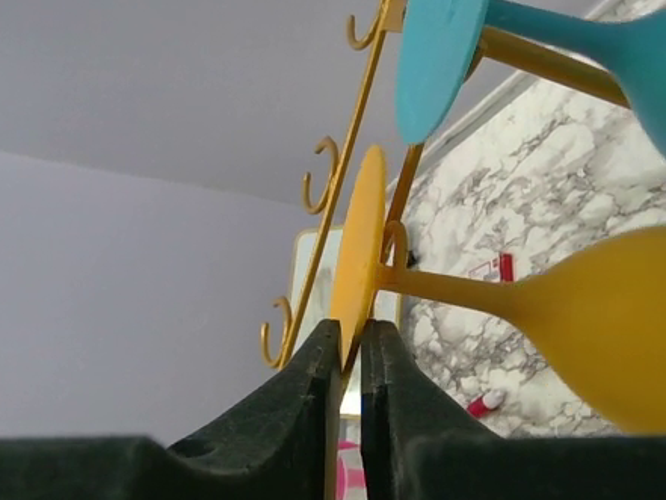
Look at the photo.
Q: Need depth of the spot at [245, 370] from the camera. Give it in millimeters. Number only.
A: 1043
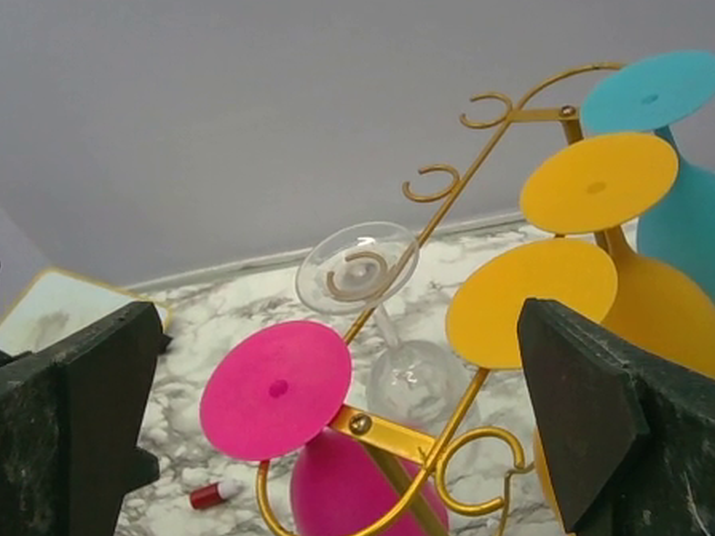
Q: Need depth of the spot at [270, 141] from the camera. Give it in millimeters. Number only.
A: 846
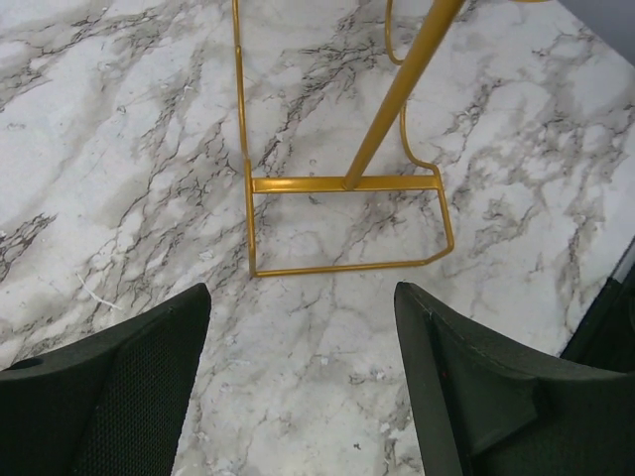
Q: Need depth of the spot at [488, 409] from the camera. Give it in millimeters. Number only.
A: 69
